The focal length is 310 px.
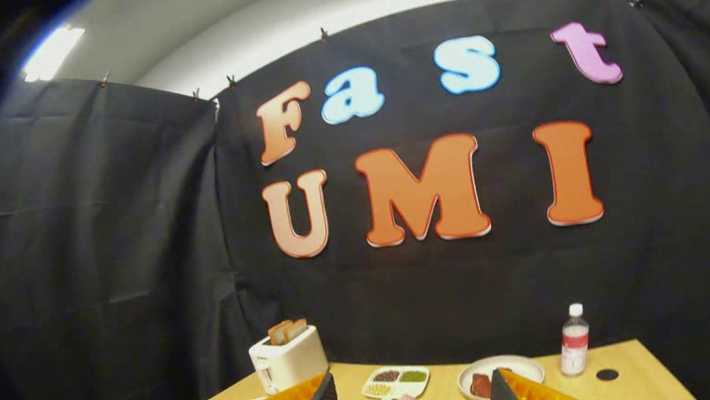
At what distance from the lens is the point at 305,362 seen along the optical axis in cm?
63.2

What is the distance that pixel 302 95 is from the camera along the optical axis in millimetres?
1040

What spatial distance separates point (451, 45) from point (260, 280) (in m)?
1.107

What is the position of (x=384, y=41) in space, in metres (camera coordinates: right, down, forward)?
(0.069, -0.631, 0.915)

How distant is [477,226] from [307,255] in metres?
0.526

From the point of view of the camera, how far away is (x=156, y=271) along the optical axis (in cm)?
88.9

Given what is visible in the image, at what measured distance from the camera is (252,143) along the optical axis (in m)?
1.133

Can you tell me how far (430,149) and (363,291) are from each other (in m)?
0.490

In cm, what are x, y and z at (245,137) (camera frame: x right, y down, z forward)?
(-44.4, -29.9, 115.8)

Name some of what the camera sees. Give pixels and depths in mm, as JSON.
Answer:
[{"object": "bottle", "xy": [575, 340], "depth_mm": 407}, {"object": "toaster", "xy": [288, 356], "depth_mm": 586}, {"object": "table", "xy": [644, 396], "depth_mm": 225}]

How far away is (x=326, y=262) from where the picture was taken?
35.70 inches

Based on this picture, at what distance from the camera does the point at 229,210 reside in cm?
116.2

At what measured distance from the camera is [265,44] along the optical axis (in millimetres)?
1302

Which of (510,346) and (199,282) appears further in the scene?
(199,282)

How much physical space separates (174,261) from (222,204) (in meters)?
0.337

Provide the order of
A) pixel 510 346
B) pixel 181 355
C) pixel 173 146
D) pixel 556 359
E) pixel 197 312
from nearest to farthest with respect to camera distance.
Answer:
pixel 556 359 < pixel 510 346 < pixel 181 355 < pixel 197 312 < pixel 173 146

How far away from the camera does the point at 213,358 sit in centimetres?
90.2

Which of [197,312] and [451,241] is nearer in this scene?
[451,241]
